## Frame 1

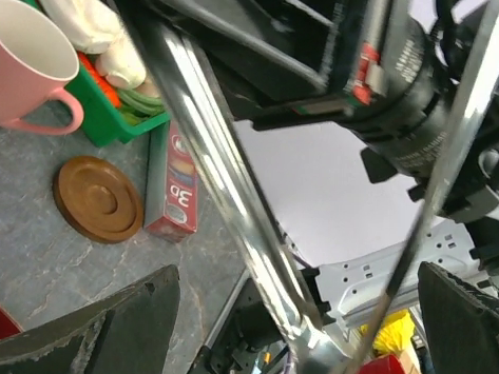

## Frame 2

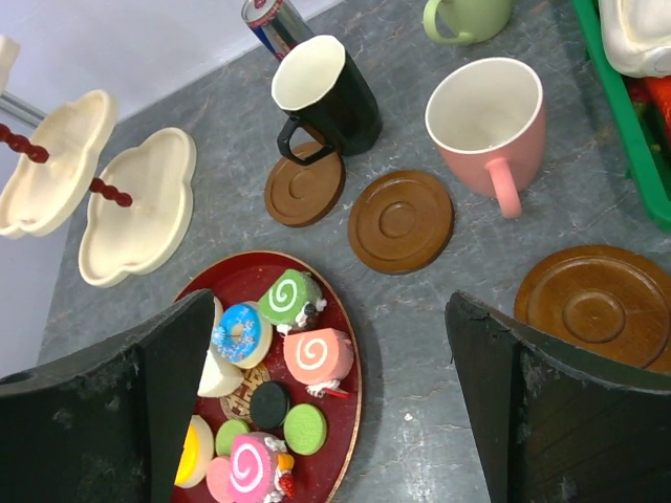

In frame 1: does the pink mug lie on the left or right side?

left

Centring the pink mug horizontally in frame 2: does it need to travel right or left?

left

